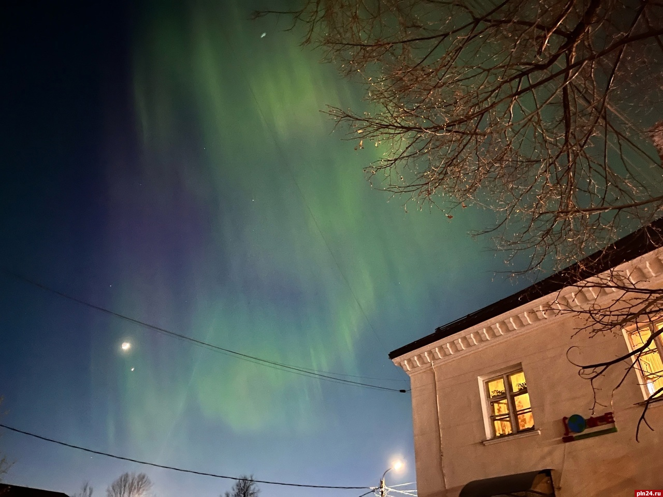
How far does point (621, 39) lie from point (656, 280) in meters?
6.29

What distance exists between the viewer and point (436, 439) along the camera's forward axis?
37.7ft

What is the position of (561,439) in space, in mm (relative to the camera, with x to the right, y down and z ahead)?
(5025, 4166, 8992)

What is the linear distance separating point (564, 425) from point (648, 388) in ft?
5.95

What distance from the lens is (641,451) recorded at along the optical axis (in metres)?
7.88

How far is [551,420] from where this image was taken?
9336mm

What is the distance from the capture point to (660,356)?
27.7 ft

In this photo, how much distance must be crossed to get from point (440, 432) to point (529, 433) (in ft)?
8.41

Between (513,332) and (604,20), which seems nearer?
(604,20)

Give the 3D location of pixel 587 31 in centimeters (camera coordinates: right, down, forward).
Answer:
(297, -253, 479)

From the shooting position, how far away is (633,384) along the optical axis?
840 centimetres

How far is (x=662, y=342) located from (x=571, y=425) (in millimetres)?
2530

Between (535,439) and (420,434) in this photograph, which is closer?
(535,439)

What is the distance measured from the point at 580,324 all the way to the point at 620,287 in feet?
20.9

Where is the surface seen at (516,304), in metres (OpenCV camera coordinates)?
(4.77, 1.45, 10.63)

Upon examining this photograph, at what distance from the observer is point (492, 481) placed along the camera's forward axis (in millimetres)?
9375

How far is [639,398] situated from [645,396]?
131 mm

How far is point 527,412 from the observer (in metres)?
10.1

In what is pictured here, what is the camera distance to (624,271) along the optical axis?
8.62 m

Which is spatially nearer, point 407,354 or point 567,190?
point 567,190

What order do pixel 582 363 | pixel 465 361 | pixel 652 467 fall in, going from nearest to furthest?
pixel 652 467 < pixel 582 363 < pixel 465 361

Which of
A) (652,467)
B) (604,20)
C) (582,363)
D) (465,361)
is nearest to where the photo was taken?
(604,20)

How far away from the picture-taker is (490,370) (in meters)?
11.0
